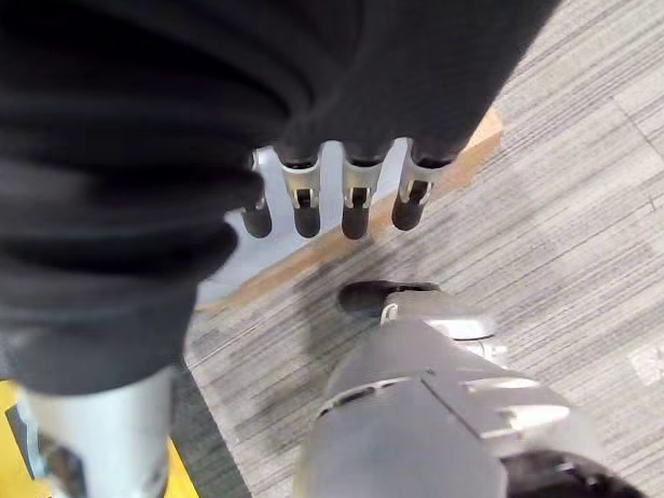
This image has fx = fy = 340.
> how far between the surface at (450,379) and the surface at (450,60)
About 17.6cm
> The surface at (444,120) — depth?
About 9.6cm
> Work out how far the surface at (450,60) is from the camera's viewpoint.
About 7.6cm
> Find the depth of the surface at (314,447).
About 19.5cm
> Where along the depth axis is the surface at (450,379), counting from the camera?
About 20.0cm
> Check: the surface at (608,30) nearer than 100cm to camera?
Yes
